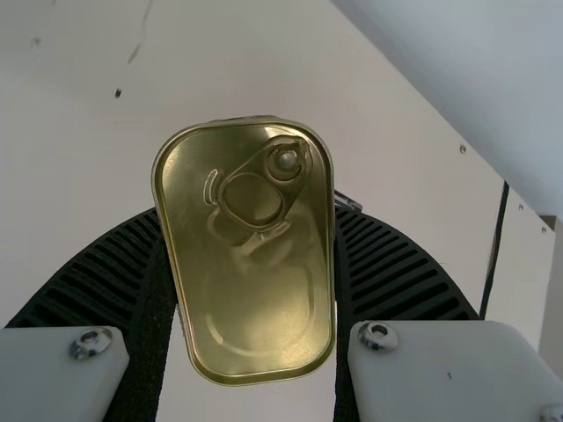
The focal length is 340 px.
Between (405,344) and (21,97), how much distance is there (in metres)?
0.281

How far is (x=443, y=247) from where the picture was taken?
0.534 meters

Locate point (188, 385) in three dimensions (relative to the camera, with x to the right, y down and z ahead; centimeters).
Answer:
(-8.2, 15.9, 30.1)

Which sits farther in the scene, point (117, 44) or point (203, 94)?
point (203, 94)

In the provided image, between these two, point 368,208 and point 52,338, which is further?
point 368,208

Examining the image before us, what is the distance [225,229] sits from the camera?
108mm

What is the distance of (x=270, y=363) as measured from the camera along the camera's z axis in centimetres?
11.7

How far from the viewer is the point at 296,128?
104 millimetres

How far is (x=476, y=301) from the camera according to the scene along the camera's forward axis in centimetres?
59.7

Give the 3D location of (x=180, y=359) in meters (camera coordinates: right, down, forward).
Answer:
(-0.088, 0.134, 0.296)

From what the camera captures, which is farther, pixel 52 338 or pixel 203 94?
pixel 203 94

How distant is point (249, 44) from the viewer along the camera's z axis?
0.335m

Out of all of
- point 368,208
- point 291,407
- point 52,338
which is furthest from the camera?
point 368,208

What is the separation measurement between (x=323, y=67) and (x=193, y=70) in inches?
6.19

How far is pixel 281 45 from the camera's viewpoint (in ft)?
1.171

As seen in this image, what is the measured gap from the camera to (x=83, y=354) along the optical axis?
65 millimetres

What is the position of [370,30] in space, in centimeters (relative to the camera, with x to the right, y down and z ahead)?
(12.3, -24.2, 47.1)

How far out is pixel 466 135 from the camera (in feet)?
2.039

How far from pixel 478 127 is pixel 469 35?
0.207m

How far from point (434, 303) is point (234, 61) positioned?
0.303 meters

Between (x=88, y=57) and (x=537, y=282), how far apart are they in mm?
915

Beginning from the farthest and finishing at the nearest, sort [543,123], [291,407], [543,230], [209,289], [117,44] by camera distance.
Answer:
[543,230]
[543,123]
[291,407]
[117,44]
[209,289]

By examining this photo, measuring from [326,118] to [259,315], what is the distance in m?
0.316
